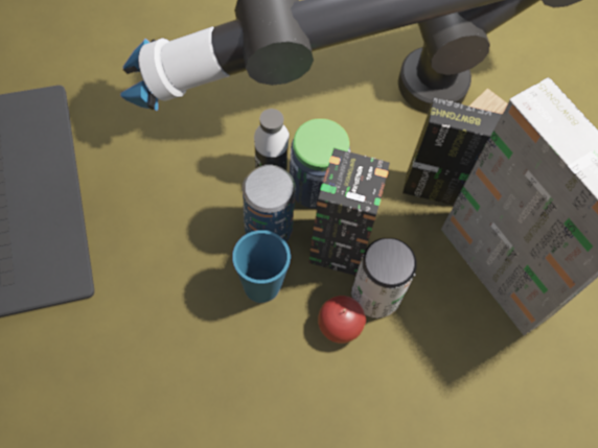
What depth does the camera see the bottle at (x=271, y=140) at?
Options: 92.1 cm | 53.8 cm
92.1 cm
Work out how far the can at (x=384, y=276) is from the camera's viewpoint.
Options: 83.7 cm | 41.7 cm
83.7 cm
Could you tell me how far apart the can at (x=384, y=276) and the point at (x=597, y=288) really are?
Options: 34.4 cm | 62.9 cm
34.4 cm
What distance is there between the cup at (x=261, y=264) and the bottle at (x=271, y=140)?
Options: 16.5 cm | 9.3 cm
16.5 cm
Let me know the depth of the cup at (x=261, y=264).
Options: 162.0 cm | 474.3 cm | 94.7 cm | 277.2 cm
94.7 cm
How far off is the point at (x=564, y=80) from whoever took this picture?
Options: 59.4 cm | 112.5 cm
112.5 cm
Work out how far the point at (x=87, y=298) is from the camera's viewpoint.
Options: 93.4 cm | 23.9 cm | 47.2 cm
93.4 cm
Measure how far the point at (x=564, y=80) and the point at (x=314, y=444) are from each other.
Options: 124.4 cm | 223.1 cm | 69.3 cm | 400.1 cm
69.3 cm
